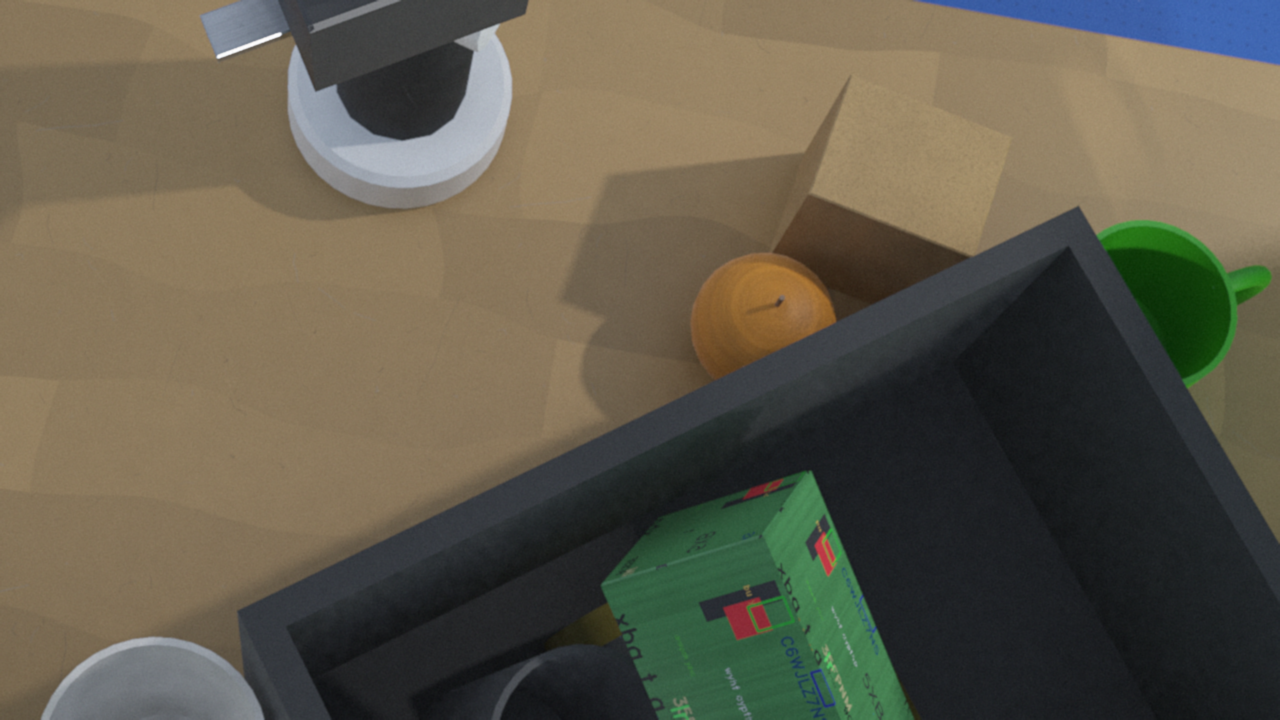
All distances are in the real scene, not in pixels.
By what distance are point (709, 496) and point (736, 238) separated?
5.15 inches

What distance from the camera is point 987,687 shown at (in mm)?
1023

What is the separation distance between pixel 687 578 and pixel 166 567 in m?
0.277

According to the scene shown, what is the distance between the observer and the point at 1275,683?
911 mm

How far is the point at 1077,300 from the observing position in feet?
3.031

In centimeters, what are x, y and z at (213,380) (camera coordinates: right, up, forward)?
(-19.6, -0.9, 101.2)

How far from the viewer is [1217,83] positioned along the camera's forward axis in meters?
1.139

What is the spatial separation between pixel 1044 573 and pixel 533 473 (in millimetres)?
310

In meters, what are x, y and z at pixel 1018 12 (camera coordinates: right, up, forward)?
(0.323, 0.297, 1.883)

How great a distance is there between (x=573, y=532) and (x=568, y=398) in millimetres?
94

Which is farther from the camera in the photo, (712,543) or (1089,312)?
(1089,312)

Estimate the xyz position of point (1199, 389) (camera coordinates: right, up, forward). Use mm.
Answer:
(276, -15, 1087)

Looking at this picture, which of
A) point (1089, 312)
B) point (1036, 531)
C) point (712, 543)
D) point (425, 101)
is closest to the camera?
point (712, 543)

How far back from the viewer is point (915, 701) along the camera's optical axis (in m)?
1.016

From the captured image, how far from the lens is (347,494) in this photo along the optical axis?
1.007 metres

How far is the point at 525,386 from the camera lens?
1034 mm

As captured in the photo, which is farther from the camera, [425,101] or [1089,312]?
[425,101]

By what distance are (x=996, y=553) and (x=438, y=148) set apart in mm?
324

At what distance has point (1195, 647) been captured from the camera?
963mm

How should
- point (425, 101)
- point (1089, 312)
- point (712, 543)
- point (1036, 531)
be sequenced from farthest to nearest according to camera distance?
point (1036, 531) → point (425, 101) → point (1089, 312) → point (712, 543)

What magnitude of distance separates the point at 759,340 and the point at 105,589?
1.022 ft

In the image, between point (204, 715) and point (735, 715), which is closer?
point (735, 715)

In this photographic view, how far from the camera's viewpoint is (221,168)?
104.3cm
